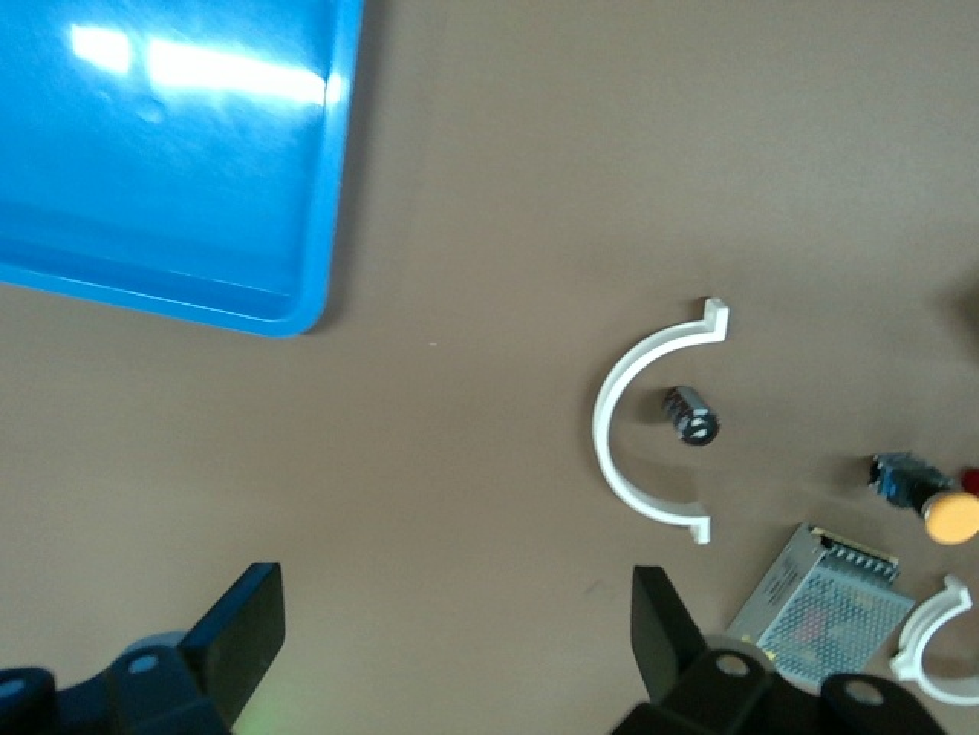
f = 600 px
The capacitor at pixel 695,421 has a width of 2.7 centimeters.
